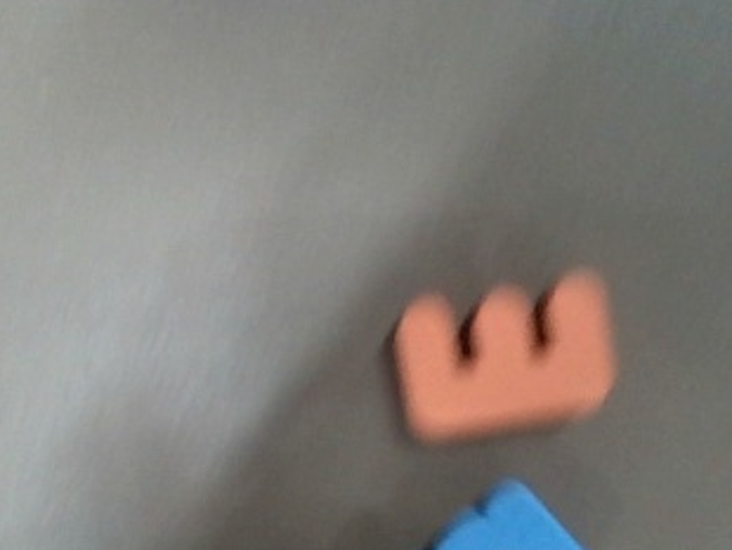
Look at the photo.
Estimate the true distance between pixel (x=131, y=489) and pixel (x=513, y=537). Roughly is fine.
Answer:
Straight line: 6 cm.
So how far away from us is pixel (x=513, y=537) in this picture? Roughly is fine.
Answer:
Estimated at 14 cm.
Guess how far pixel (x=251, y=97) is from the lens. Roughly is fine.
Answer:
Around 15 cm.
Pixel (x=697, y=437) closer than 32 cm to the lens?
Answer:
Yes
